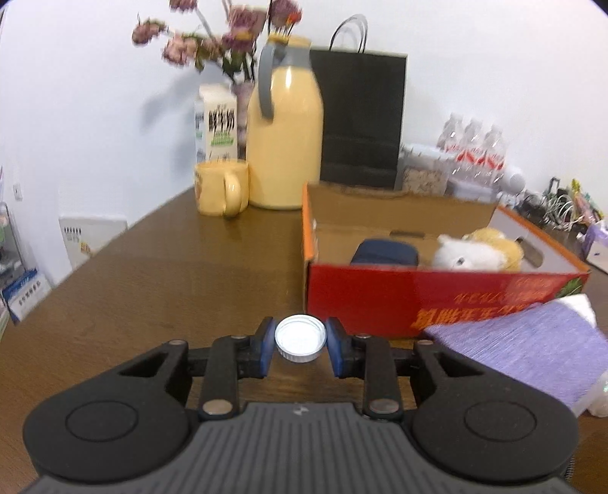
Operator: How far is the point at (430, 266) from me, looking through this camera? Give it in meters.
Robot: 0.339m or so.
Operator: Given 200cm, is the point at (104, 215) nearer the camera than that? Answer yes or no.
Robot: yes
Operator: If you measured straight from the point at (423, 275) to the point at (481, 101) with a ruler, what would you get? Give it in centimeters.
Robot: 68.3cm or so.
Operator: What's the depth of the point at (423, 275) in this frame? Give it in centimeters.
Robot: It's 18.7cm away.
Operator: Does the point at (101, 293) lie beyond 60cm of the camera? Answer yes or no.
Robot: no
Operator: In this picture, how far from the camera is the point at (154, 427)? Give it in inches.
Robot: Around 1.8in.
